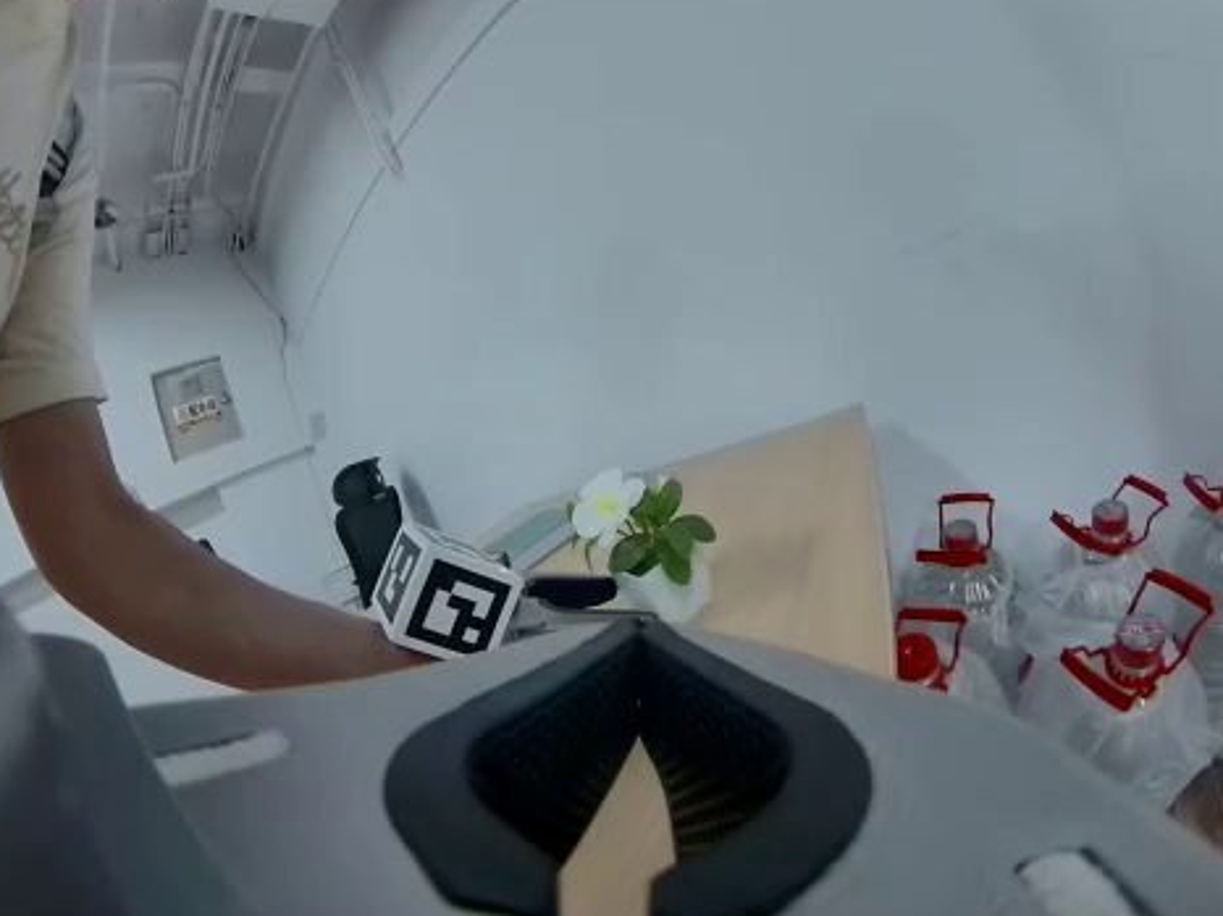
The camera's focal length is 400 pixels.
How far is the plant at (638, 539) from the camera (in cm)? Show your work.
True span ≈ 7.3 cm
Endpoints: (632, 576), (647, 486)
Span in the image = sqrt((647 - 632)^2 + (576 - 486)^2) = 91 px
Depth = focal length * true span / span in the image = 400 * 7.3 / 91 = 32.1 cm
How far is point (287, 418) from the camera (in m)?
1.99
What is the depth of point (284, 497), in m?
1.91
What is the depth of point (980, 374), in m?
0.60
